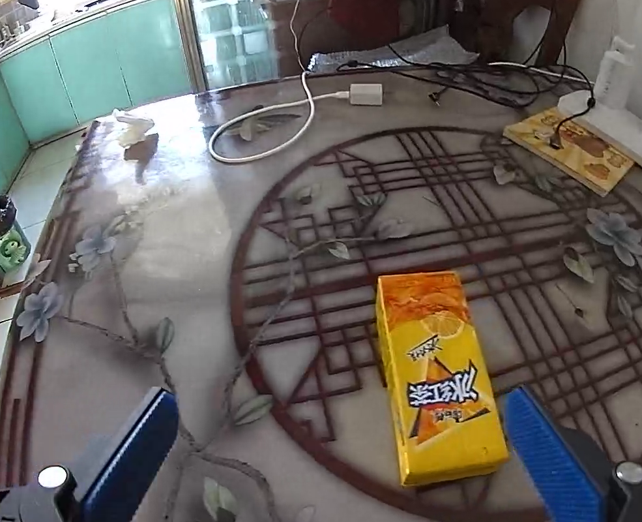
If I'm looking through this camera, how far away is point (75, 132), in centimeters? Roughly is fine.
227 centimeters
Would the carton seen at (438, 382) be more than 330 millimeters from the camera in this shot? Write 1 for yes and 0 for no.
0
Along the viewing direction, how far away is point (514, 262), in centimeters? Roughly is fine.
31 centimeters
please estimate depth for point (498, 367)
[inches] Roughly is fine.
10 inches
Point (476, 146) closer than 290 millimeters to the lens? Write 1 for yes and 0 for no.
0
